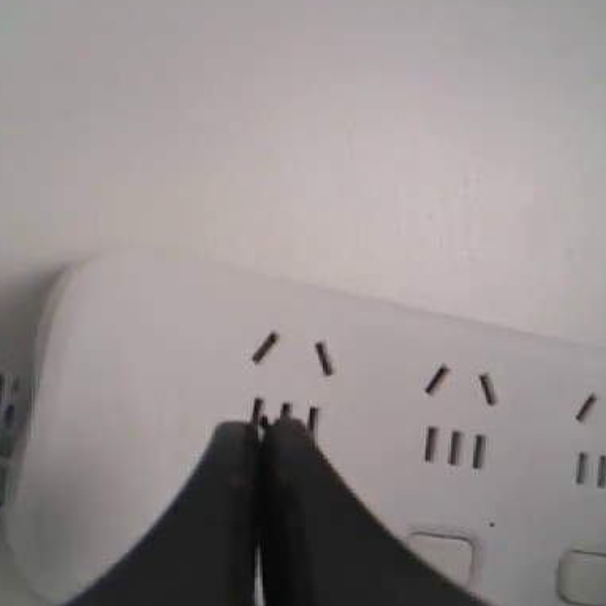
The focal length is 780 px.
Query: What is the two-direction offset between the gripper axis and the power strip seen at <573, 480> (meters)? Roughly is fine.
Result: right 0.07 m, then down 0.03 m
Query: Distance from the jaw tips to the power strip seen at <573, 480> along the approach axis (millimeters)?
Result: 55 mm
